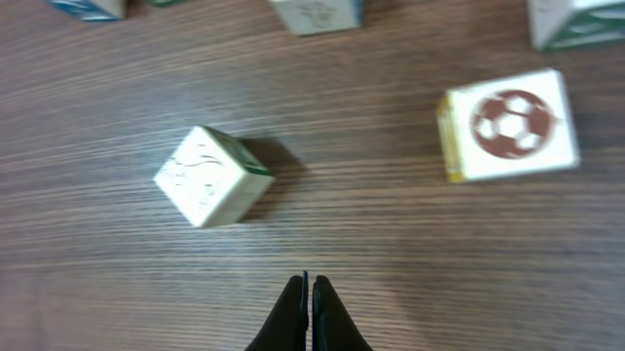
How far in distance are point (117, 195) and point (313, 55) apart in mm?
131

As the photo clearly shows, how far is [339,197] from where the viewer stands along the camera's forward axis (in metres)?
0.140

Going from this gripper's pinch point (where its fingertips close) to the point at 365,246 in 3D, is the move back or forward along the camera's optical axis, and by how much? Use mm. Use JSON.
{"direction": "forward", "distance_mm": 41}

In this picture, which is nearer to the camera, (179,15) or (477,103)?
(477,103)

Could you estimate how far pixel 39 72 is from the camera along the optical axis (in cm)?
19.8

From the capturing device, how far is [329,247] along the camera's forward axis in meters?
0.140

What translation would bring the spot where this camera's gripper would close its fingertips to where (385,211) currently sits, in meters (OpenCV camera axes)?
(0.032, -0.019, 0.040)

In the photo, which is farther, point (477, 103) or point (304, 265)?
point (304, 265)

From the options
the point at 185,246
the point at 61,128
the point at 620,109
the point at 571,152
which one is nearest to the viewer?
the point at 571,152

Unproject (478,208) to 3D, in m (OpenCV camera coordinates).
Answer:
(0.067, 0.013, 0.125)

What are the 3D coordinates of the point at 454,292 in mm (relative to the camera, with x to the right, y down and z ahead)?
(58, 47, 125)

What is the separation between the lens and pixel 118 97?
0.587 feet

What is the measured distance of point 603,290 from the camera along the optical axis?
0.112 metres

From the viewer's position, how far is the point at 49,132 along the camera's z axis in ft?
0.631

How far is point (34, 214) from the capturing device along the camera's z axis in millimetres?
191

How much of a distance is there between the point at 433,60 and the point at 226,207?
10.5 cm

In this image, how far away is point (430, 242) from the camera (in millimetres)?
129

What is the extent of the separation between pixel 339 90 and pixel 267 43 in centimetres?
4.5

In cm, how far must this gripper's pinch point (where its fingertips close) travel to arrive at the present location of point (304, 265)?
4.8

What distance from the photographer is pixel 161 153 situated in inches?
6.61

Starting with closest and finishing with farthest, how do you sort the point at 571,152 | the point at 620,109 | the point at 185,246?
the point at 571,152
the point at 620,109
the point at 185,246

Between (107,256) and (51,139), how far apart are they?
8.3 centimetres

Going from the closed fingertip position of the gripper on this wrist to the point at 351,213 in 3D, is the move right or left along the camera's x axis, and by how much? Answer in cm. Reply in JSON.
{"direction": "right", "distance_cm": 1.8}

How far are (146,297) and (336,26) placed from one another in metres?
0.165

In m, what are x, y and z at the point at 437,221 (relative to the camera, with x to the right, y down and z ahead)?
(0.052, 0.019, 0.129)

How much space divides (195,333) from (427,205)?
12.7cm

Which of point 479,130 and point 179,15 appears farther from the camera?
point 179,15
